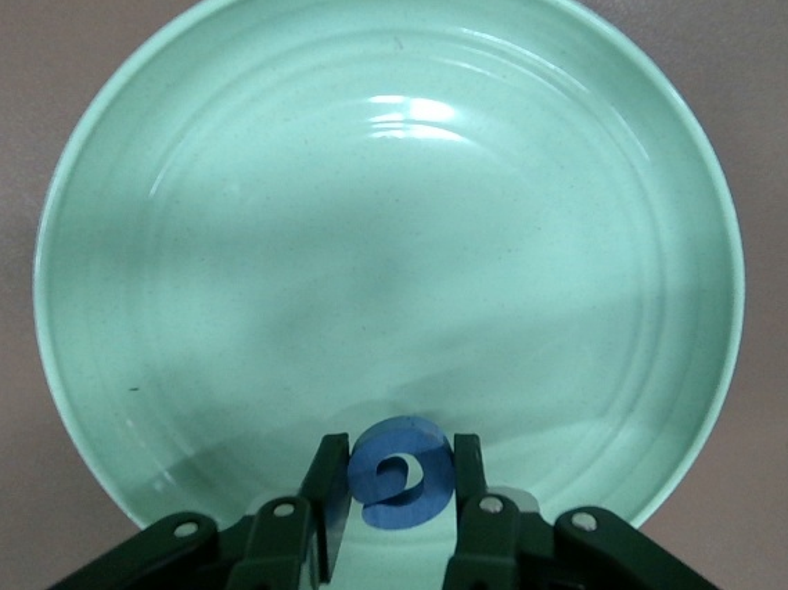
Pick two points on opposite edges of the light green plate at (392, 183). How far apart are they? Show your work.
Actual size ≈ 18.7 cm
Opposite edges: (39, 239), (738, 237)
Apparent size = sqrt((738 - 39)^2 + (239 - 237)^2) = 699 px
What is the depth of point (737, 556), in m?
0.20
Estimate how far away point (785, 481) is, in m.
0.20
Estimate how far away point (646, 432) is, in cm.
17.2
